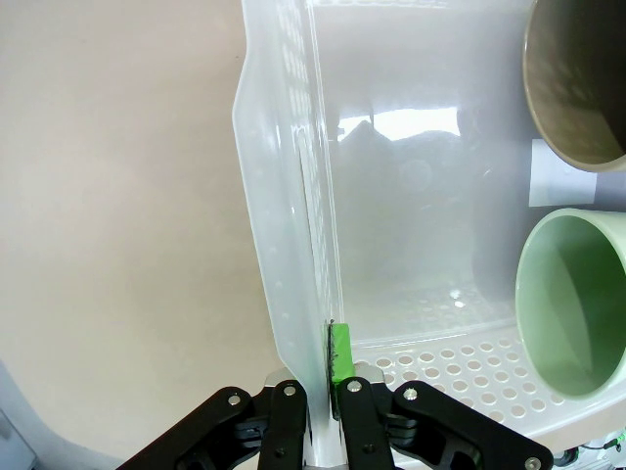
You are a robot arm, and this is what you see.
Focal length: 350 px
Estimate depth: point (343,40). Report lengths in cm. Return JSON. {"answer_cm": 15.6}
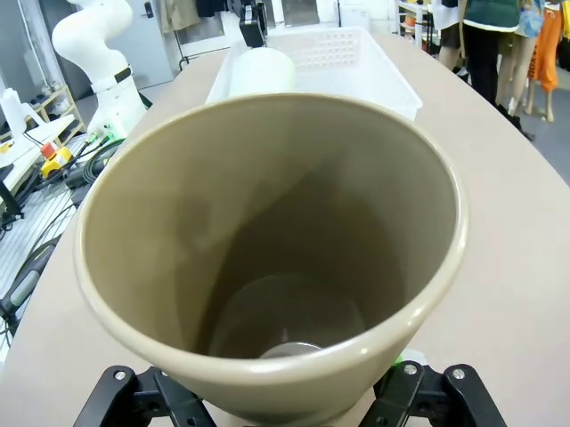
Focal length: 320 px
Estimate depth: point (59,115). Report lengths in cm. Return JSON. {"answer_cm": 258.2}
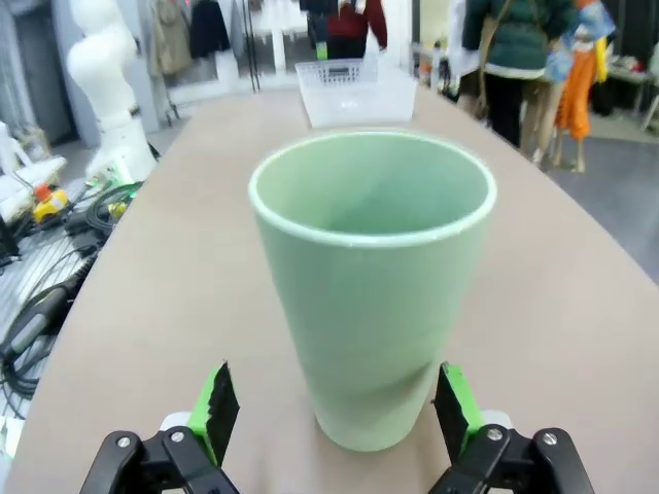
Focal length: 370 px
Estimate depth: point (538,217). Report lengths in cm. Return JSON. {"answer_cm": 39.0}
